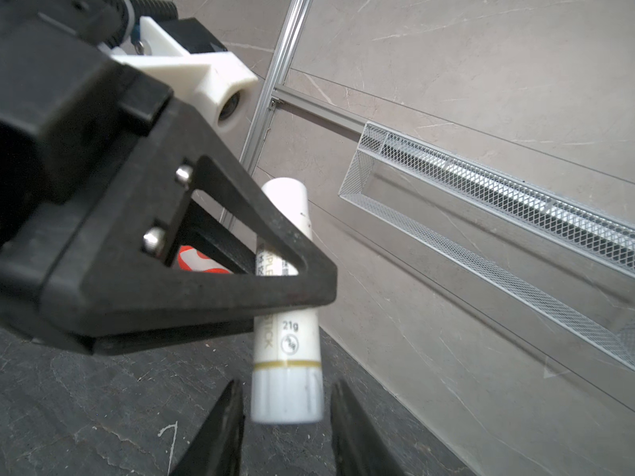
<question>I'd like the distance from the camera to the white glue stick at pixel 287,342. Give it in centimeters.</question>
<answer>8.9</answer>
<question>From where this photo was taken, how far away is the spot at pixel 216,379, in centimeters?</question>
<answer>39.0</answer>
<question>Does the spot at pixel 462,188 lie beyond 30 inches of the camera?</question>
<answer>no</answer>
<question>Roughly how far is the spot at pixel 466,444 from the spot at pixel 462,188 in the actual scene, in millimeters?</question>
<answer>437</answer>
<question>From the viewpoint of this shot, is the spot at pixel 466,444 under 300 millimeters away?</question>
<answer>no</answer>
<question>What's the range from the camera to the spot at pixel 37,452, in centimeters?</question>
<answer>23.1</answer>
